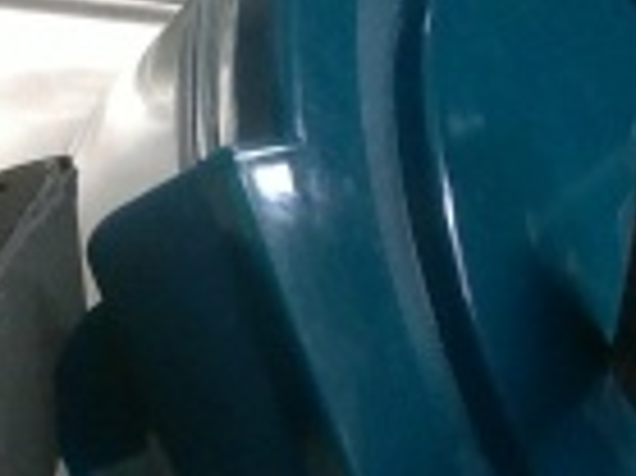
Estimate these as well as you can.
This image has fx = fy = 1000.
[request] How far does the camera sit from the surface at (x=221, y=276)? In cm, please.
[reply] 8.1
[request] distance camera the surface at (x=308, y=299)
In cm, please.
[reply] 8.1
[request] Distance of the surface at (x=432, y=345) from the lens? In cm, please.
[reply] 9.3
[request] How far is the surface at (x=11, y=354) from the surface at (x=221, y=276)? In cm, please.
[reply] 1.9
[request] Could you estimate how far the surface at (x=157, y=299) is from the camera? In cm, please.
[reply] 8.5
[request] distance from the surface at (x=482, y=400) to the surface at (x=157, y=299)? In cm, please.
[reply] 3.2
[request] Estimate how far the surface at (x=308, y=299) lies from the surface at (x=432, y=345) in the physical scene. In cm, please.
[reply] 1.8
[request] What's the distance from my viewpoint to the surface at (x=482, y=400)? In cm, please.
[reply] 9.4
